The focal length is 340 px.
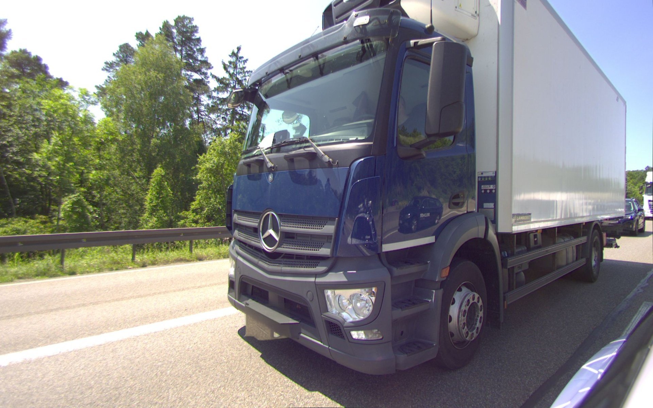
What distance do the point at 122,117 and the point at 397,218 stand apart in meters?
27.9

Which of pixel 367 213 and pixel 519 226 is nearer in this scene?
pixel 367 213

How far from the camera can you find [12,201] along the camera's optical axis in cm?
2086

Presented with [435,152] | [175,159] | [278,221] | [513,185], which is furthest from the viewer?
[175,159]

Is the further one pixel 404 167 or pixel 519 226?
pixel 519 226

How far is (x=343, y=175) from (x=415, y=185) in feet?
1.87

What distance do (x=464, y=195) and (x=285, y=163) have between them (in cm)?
173

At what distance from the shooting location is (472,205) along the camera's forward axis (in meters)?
3.75

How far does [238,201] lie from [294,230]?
1146 millimetres

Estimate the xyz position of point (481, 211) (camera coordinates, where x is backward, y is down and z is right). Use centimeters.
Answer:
(-372, 12, 176)

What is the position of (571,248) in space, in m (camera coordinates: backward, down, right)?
(-5.37, 0.74, 3.96)

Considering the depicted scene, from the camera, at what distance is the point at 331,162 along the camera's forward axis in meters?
2.69

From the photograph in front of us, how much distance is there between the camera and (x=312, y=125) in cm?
305

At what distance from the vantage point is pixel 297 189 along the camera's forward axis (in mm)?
2953

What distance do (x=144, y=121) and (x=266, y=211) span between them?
2760cm

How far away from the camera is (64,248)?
6823 millimetres

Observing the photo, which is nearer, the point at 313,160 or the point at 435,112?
the point at 435,112

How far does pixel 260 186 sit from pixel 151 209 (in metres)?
17.7

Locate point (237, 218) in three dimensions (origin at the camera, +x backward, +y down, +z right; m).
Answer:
(-3.81, 0.19, -0.96)

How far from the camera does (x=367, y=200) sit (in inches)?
95.3

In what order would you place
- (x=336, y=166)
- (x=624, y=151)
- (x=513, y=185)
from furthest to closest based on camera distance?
(x=624, y=151) > (x=513, y=185) > (x=336, y=166)

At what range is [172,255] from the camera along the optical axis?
8696mm

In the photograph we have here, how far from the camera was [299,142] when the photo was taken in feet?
10.1
